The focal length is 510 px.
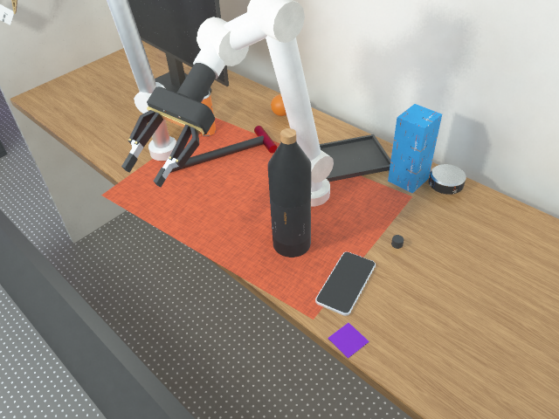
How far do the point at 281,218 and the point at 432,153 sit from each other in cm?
44.7

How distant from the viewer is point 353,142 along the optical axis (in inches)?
57.23

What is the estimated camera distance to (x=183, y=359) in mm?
1799

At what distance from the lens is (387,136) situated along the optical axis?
1.554m

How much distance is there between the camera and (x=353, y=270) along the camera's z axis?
1.113 metres

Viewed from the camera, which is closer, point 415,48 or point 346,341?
point 346,341

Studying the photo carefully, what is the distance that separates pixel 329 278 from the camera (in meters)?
1.098

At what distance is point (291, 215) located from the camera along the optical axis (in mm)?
1063

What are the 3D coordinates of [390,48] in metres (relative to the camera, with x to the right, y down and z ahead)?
(0.297, -0.431, 1.377)

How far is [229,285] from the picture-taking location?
2031mm

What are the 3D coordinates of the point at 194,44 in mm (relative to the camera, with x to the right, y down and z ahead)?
(-247, -481, 1467)

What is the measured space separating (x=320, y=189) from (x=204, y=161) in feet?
1.155

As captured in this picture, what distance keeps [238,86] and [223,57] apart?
29.54 inches

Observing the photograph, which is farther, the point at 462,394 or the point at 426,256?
the point at 426,256

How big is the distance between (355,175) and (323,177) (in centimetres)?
15.0

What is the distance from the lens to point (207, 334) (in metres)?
1.870

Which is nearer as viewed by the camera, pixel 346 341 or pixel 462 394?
pixel 462 394
